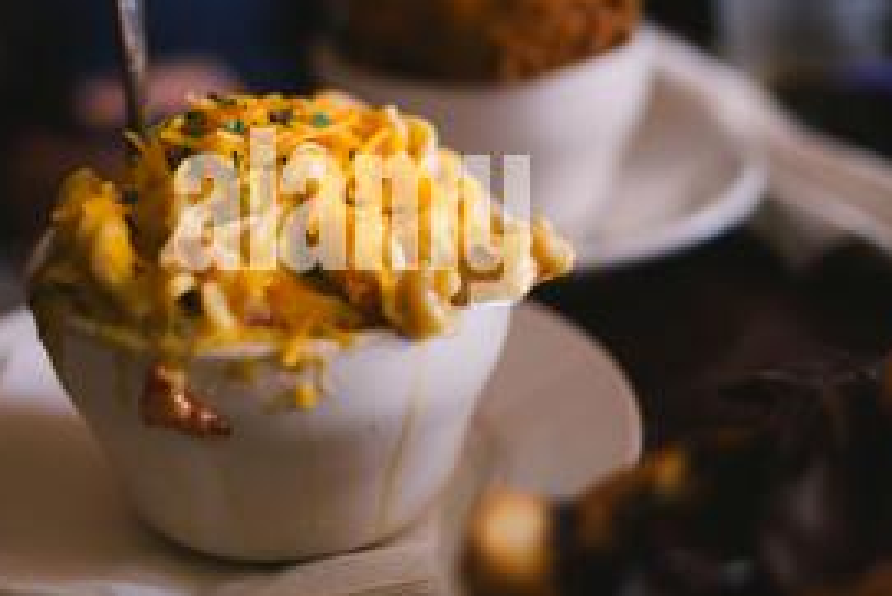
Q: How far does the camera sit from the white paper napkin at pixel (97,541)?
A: 51.4 centimeters
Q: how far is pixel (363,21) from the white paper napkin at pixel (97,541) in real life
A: 23.3 centimeters
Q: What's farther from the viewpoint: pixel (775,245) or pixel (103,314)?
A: pixel (775,245)
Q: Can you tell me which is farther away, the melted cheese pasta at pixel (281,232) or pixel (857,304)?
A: pixel (857,304)
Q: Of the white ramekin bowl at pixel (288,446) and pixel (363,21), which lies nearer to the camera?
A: the white ramekin bowl at pixel (288,446)
